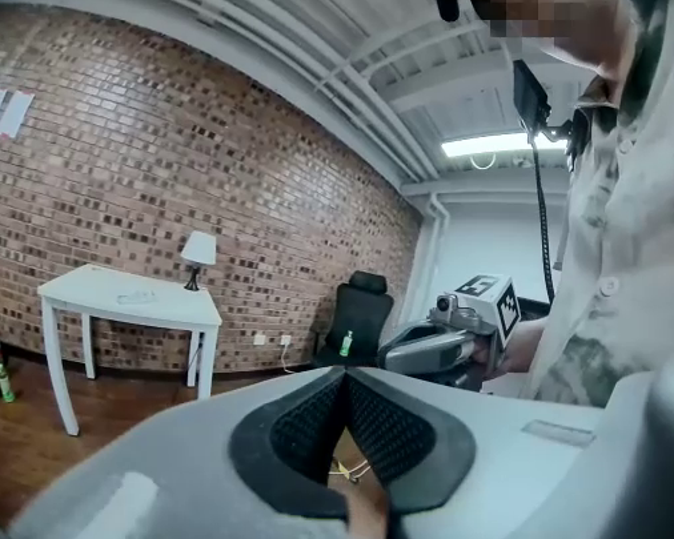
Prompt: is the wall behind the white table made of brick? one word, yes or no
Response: Yes

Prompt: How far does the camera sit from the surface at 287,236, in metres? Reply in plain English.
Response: As far as I can tell, the surface at 287,236 is 1.57 metres from the camera.

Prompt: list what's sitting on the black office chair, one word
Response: Bottle

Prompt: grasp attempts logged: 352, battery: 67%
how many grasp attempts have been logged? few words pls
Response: 352 grasp attempts

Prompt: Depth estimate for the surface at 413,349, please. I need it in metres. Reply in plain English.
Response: From the viewpoint of this photo, the surface at 413,349 is 0.18 metres away.

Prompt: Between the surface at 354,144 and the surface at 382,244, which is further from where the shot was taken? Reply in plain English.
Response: Checking the surface at 382,244 against the surface at 354,144, the farther from the camera turns out to be the surface at 382,244.

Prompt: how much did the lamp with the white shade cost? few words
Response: Can't tell from the photo

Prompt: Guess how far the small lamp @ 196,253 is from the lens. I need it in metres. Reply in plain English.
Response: The small lamp @ 196,253 appears at a camera distance of 1.01 metres.

